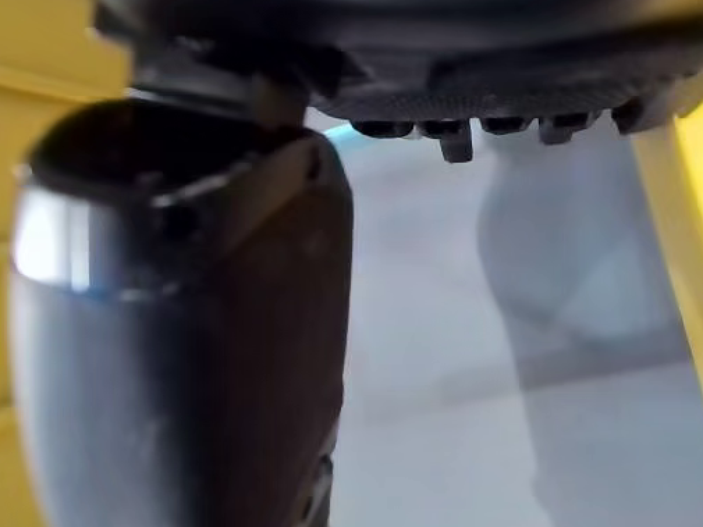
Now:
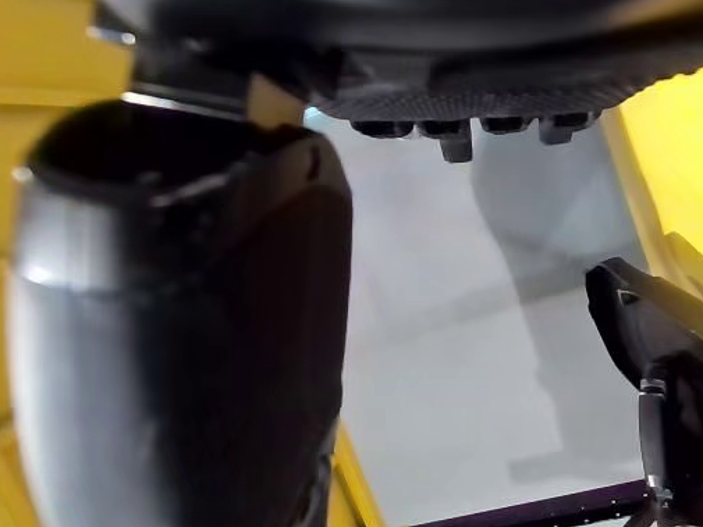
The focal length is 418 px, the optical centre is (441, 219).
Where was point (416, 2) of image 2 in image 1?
on the gripper
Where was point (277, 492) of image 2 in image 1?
on the gripper
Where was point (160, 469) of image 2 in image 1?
on the gripper
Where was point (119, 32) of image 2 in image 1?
on the gripper
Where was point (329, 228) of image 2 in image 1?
on the gripper
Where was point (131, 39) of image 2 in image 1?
on the gripper
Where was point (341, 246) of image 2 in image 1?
on the gripper
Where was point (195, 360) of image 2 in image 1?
on the gripper
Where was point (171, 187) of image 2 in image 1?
on the gripper
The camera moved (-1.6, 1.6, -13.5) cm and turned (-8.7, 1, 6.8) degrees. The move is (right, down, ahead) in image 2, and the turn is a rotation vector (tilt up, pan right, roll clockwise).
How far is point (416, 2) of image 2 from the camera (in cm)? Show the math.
Same point in image 1: it moves with the camera, so can't triangulate
Depth ≈ 4.8 cm
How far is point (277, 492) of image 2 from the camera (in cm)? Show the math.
Same point in image 1: it moves with the camera, so can't triangulate
Depth ≈ 6.4 cm
